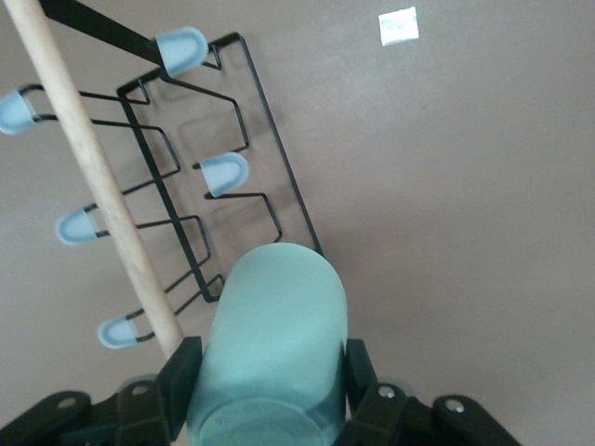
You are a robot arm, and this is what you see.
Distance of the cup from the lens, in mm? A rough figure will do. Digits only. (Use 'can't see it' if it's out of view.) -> 139
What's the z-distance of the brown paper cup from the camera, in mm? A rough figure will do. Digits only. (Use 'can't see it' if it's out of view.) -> can't see it
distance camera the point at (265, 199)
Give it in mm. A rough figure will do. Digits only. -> 349
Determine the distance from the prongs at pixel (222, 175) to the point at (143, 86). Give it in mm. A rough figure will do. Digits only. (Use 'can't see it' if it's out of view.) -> 208
